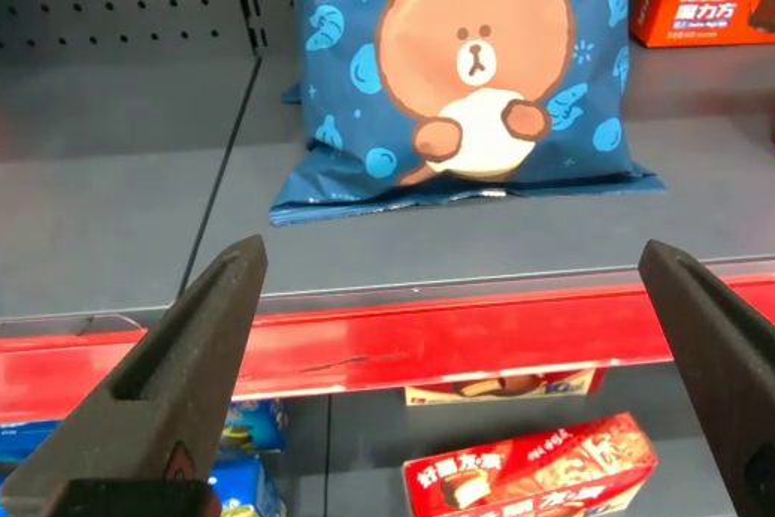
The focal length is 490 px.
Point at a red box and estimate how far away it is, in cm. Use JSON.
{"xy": [536, 472], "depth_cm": 47.6}
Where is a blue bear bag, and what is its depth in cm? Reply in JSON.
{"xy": [462, 96], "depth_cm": 25.1}
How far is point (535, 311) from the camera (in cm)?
22.9
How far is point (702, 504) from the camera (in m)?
0.547
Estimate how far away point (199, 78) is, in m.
0.398
